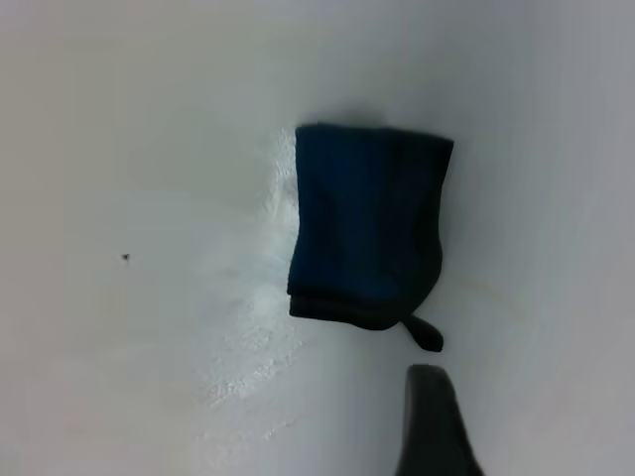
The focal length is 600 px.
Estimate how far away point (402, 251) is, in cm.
37.9
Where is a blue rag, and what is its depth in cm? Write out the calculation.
Pixel: (369, 225)
Opposite edges: (364, 328), (375, 128)
Span in pixels = sqrt((375 - 364)**2 + (328 - 128)**2) = 200 px
Real span ~ 12.9 cm
Depth = focal length * real span / span in pixels = 600 * 12.9 / 200 = 38.7 cm
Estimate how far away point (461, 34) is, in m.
0.351
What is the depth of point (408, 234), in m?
0.377
